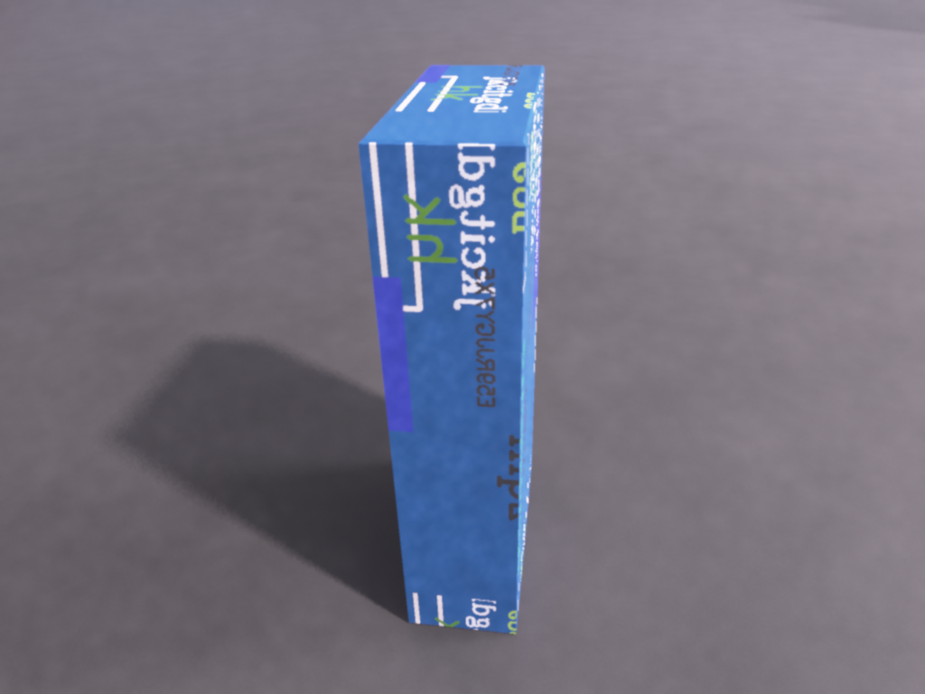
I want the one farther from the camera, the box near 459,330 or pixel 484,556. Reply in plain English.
Depth comparison of the box near 459,330 and pixel 484,556: the farther is pixel 484,556.

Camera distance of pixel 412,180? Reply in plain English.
Along the camera's viewing axis, pixel 412,180 is 6.6 inches out.

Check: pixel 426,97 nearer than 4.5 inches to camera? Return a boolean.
False

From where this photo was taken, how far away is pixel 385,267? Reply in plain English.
Pixel 385,267 sits 7.1 inches from the camera.

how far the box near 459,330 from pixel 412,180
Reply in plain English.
From the box near 459,330 to pixel 412,180 it is 1.7 inches.

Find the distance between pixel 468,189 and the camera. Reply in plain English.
From the viewpoint of this photo, pixel 468,189 is 6.6 inches away.

